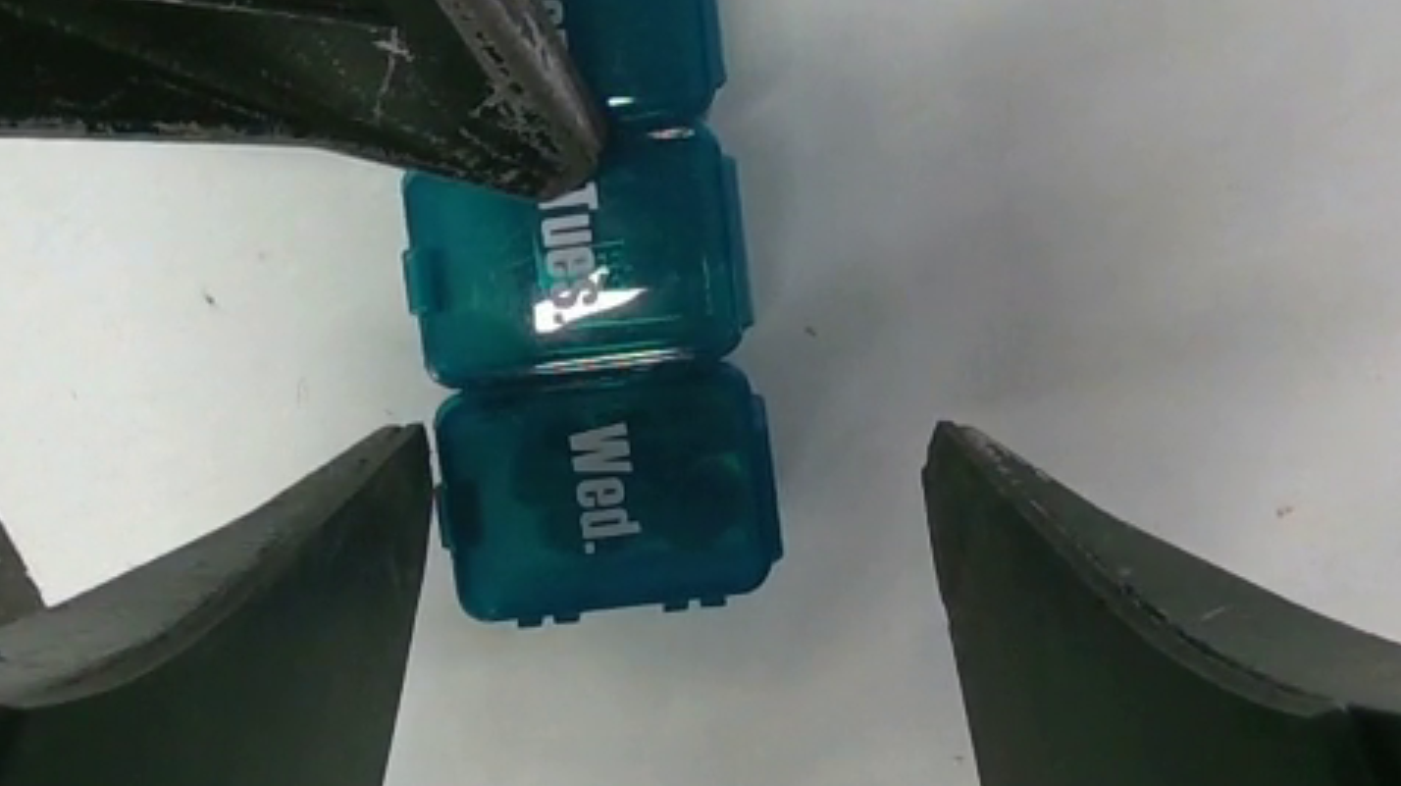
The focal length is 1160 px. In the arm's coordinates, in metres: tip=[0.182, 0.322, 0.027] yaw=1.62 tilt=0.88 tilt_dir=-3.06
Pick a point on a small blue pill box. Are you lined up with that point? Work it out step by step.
Small blue pill box: pixel (596, 490)
Where the gripper would land if it went straight down: (674, 451)
Error right in the image ≈ -0.009 m
Error up in the image ≈ -0.005 m
Image right, in the arm's axes = (cos(yaw), sin(yaw)) = (cos(1.62), sin(1.62)) = (-0.049, 0.999)
Image up, in the arm's axes = (-sin(yaw), cos(yaw)) = (-0.999, -0.049)
Move = error right × image right + error up × image up = -0.009 × (-0.049, 0.999) + (-0.005) × (-0.999, -0.049) = (0.005, -0.009) m
New position = tip + move = (0.182, 0.322) + (0.005, -0.009) = (0.187, 0.313) m
Distance to move = √(0.005² + (-0.009)²) = 0.010 m
Lined up (within 0.02 m)? 0.010 < 0.02, so yes
